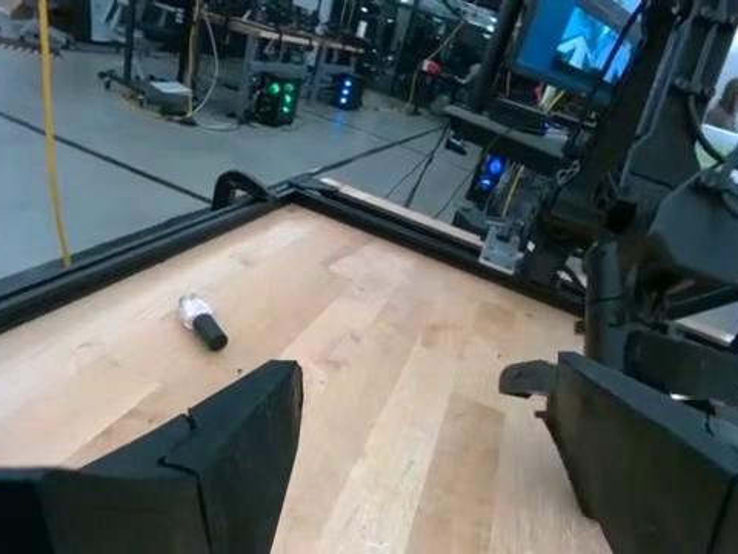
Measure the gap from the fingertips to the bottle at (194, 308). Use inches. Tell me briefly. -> 13.2 inches from the fingertips.
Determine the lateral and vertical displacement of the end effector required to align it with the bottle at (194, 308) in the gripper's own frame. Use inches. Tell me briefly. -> Go 6.4 inches to the left and 4.0 inches down.
